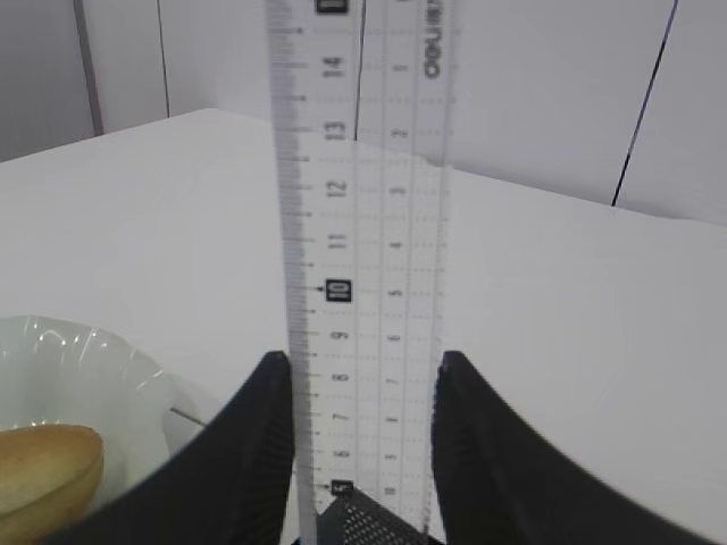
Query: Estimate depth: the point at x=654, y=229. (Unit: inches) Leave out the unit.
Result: 26.8
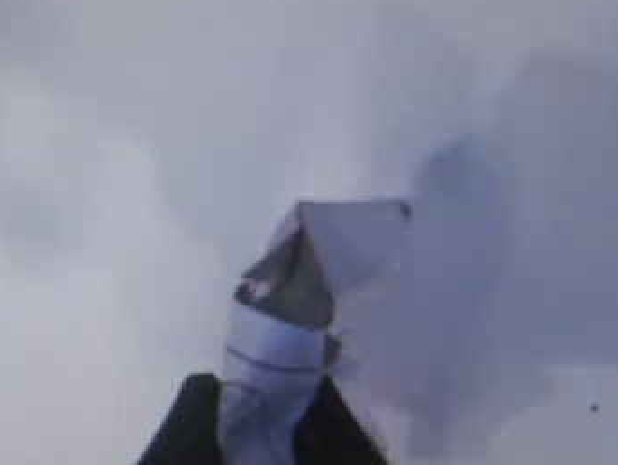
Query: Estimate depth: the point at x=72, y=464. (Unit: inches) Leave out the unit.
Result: 7.0
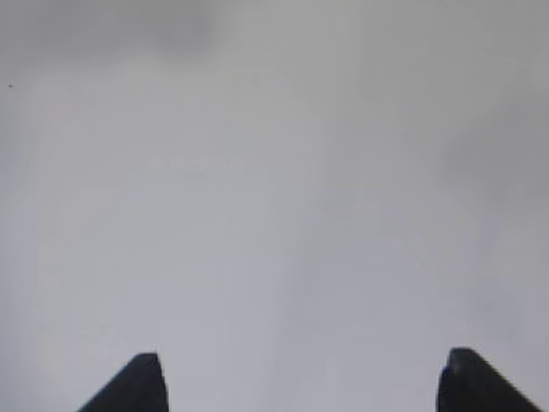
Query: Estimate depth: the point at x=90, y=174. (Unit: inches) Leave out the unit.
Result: 12.1
